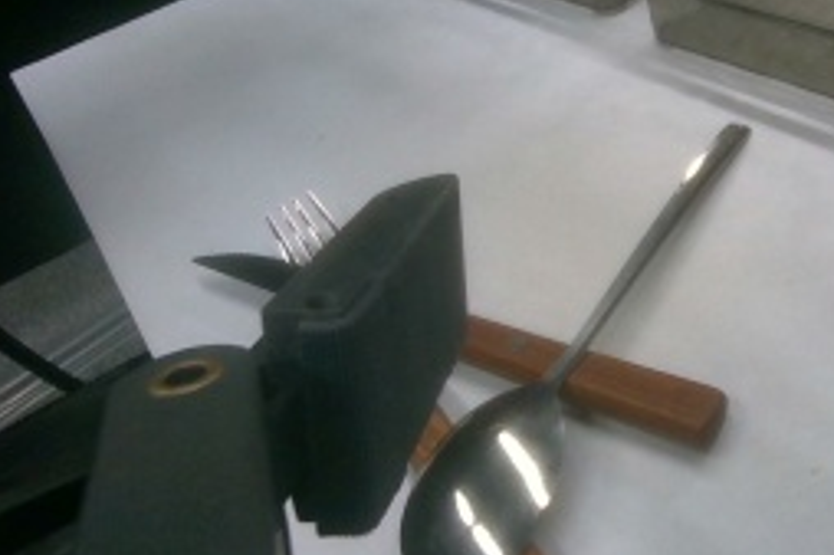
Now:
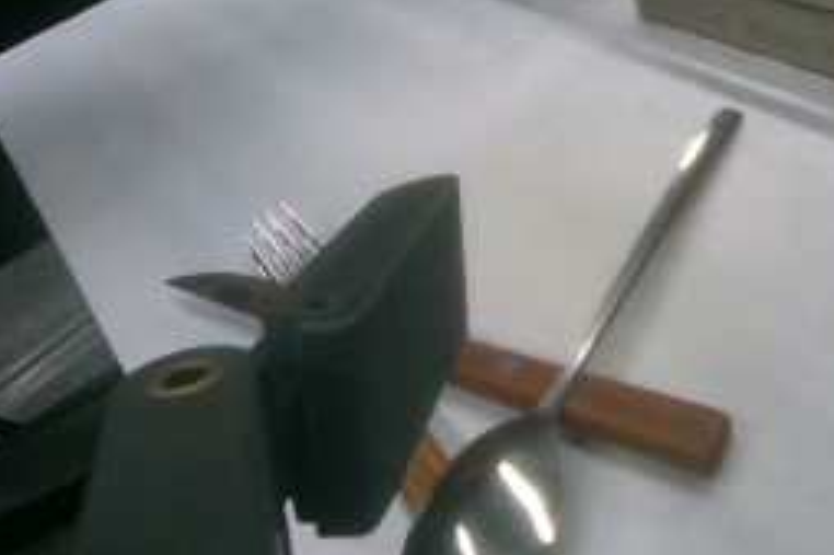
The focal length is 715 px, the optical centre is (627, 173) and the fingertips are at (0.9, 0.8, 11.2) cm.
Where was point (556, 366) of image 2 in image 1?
[561, 344]
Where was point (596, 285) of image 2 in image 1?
[602, 277]
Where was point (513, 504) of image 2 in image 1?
[511, 471]
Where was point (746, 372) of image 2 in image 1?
[744, 357]
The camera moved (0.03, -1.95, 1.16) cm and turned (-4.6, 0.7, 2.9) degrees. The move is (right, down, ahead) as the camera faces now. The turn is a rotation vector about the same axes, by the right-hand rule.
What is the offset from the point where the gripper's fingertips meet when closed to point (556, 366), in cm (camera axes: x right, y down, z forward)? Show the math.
Match in image 1: (561, 344)
Lens distortion: small
With the camera's turn undone = (561, 344) rotated by (4.6, -0.7, -2.9) degrees = (560, 288)
Parallax in y = 288 - 366 = -78 px
Pixels from centre = 288 - 173 = 115 px
Depth = (focal length * move down - pixels from centre * move ahead) / parallax = (715 * (-1.95) - 115 * 1.16) / (-78) = (-1394.25 - 133.4) / (-78) = -1527.65 / (-78) = 19.6 cm
Right of the camera = (x - centre x) * depth / focal length = (556 - 627) * 19.6 / 715 = -1.9 cm
Down from the camera = (y - centre y) * depth / focal length = (366 - 173) * 19.6 / 715 = 5.3 cm
From the fingertips = (right, down, depth) - fingertips = (-1.9, 5.3, 19.6) - (0.9, 0.8, 11.2) = (-2.8, 4.5, 8.4) cm
Would the fingertips close on that exact spot? no
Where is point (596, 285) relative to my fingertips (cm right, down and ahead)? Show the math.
Match in image 1: (602, 277)
Lens distortion: small
With the camera's turn undone = (602, 277) rotated by (4.6, -0.7, -2.9) degrees = (597, 220)
Parallax in y = 220 - 285 = -65 px
Pixels from centre = 220 - 173 = 47 px
Depth = (focal length * move down - pixels from centre * move ahead) / parallax = (715 * (-1.95) - 47 * 1.16) / (-65) = (-1394.25 - 54.52) / (-65) = -1448.77 / (-65) = 22.3 cm
Right of the camera = (x - centre x) * depth / focal length = (596 - 627) * 22.3 / 715 = -1.0 cm
Down from the camera = (y - centre y) * depth / focal length = (285 - 173) * 22.3 / 715 = 3.5 cm
From the fingertips = (right, down, depth) - fingertips = (-1.0, 3.5, 22.3) - (0.9, 0.8, 11.2) = (-1.9, 2.7, 11.1) cm
Would the fingertips close on that exact spot? no
